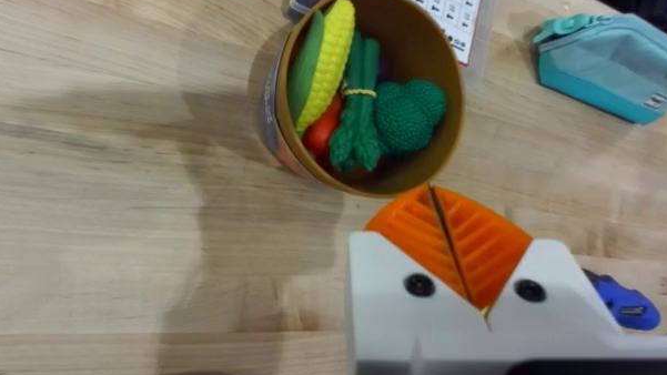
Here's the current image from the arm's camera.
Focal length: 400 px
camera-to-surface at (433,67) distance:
29.5 centimetres.
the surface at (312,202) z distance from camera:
34.7 centimetres.
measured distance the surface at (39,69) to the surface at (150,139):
7.8 centimetres.
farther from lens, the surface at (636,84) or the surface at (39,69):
The surface at (636,84).
